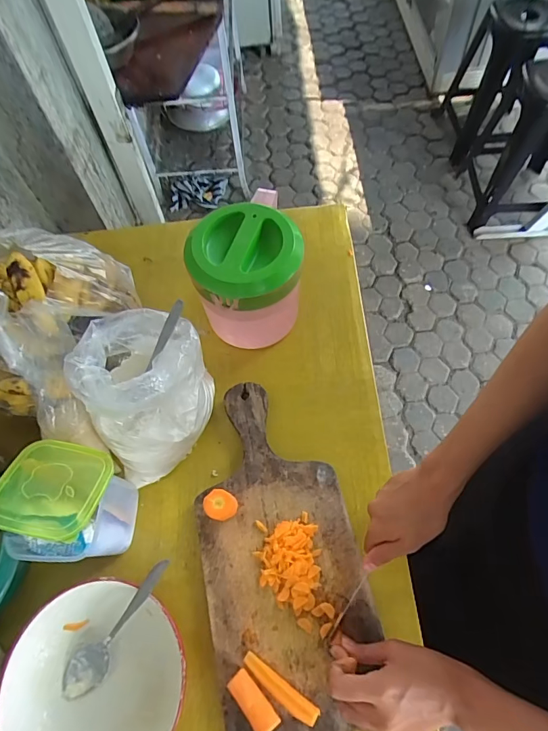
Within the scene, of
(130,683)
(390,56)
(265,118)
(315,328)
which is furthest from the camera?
(390,56)

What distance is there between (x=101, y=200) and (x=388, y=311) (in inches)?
38.53

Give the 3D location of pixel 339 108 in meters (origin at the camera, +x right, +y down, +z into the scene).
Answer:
(0.317, -1.222, 2.044)

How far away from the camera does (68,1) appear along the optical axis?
2.423 ft

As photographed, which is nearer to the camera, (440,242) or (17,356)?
(17,356)

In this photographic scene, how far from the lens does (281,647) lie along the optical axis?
1.373 ft

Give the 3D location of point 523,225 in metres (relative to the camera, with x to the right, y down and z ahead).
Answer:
(0.933, -0.520, 1.581)

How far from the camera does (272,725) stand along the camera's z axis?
377mm

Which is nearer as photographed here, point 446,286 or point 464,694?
point 464,694

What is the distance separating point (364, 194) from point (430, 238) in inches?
13.82

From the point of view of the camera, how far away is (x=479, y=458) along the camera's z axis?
1.225 ft

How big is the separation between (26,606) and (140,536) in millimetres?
135

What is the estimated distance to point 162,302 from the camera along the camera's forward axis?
2.250ft

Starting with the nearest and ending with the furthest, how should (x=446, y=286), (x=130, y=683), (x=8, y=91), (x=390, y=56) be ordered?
(x=130, y=683) < (x=8, y=91) < (x=446, y=286) < (x=390, y=56)

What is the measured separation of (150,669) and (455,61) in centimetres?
240.1

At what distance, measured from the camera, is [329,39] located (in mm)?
2307

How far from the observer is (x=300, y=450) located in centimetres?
52.1

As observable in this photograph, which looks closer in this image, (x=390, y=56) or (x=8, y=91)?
(x=8, y=91)

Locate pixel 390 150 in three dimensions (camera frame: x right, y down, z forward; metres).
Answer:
(0.521, -0.956, 1.899)

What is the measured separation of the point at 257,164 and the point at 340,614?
1.821 meters

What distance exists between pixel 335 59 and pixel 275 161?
32.57 inches

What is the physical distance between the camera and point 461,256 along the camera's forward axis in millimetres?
1603

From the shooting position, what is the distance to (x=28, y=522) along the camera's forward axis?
14.91 inches
